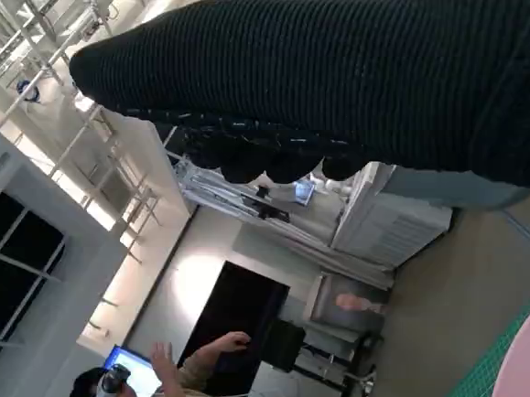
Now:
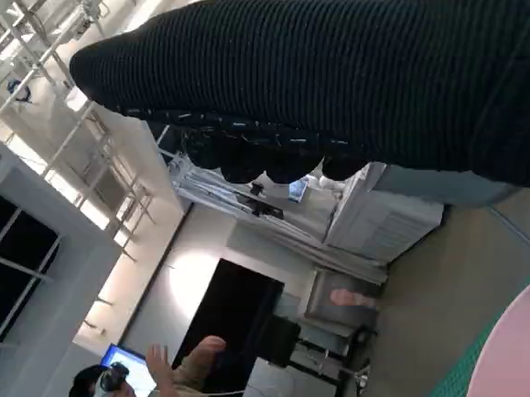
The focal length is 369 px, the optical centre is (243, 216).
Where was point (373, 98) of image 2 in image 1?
on the gripper
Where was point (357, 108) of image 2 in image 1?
on the gripper
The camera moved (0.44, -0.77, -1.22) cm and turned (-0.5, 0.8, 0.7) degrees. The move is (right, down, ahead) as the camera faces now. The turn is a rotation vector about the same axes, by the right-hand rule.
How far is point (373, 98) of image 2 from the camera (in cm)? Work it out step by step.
In image 1: it moves with the camera, so can't triangulate
Estimated depth ≈ 6.6 cm
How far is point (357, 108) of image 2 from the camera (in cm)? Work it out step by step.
In image 1: it moves with the camera, so can't triangulate
Estimated depth ≈ 6.8 cm
